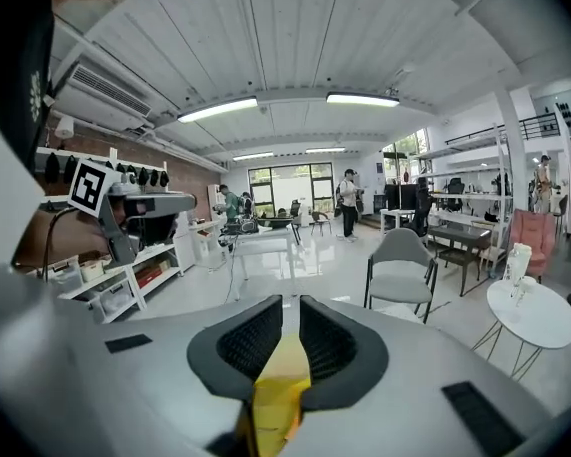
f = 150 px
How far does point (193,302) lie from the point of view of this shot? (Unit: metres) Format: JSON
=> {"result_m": 1.73}
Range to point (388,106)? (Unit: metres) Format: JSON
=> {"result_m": 2.16}
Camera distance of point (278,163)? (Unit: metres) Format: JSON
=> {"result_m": 4.61}
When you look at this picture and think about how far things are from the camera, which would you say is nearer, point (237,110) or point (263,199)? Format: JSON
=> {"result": "point (237,110)"}
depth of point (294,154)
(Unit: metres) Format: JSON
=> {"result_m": 4.50}
